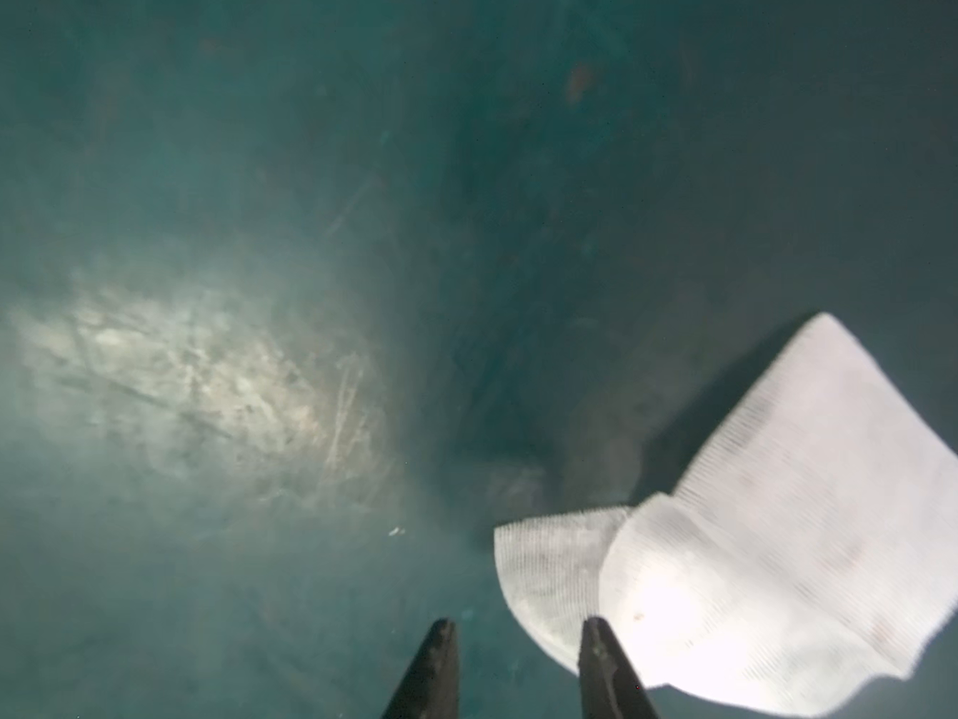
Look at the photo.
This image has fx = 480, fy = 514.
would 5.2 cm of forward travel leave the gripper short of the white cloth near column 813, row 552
no
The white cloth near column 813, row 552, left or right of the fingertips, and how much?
0.068 m right or so.
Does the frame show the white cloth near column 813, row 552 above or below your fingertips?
In the frame, the white cloth near column 813, row 552 is above the fingertips.
